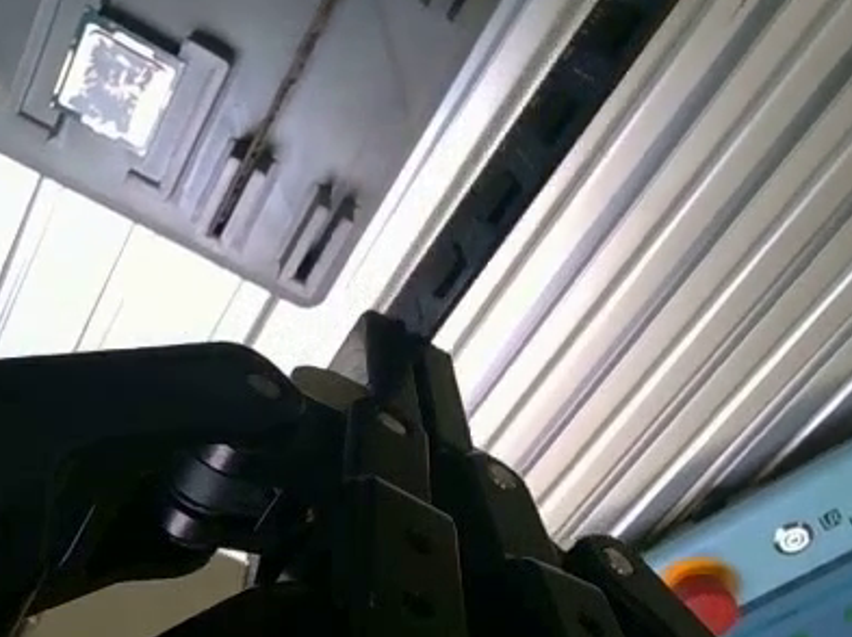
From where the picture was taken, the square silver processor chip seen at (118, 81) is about 30.0 centimeters away.
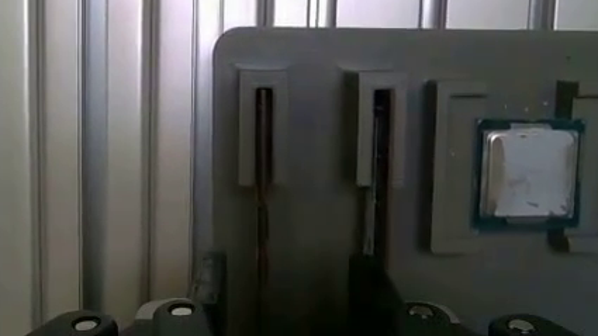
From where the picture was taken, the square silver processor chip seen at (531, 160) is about 18.1 centimeters away.
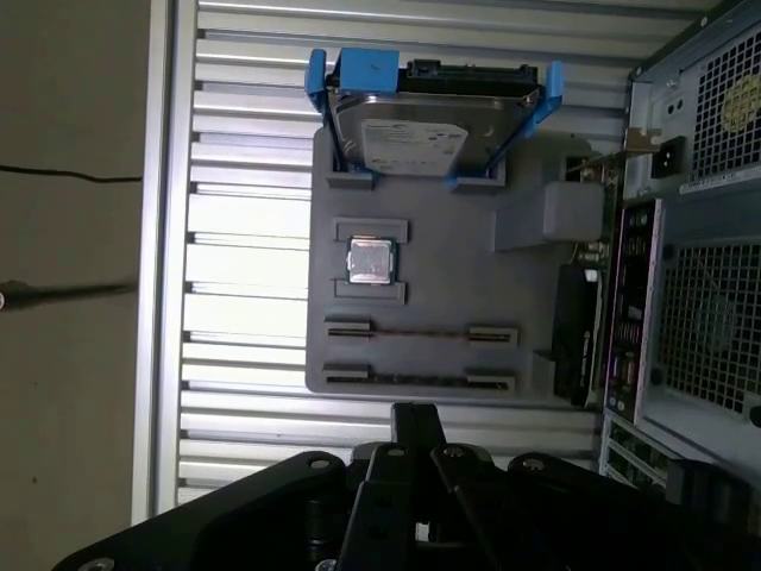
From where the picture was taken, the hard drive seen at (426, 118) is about 23.8 centimeters away.
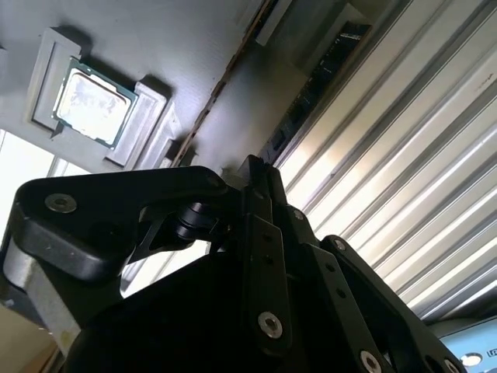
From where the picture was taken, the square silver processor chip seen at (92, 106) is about 16.5 centimeters away.
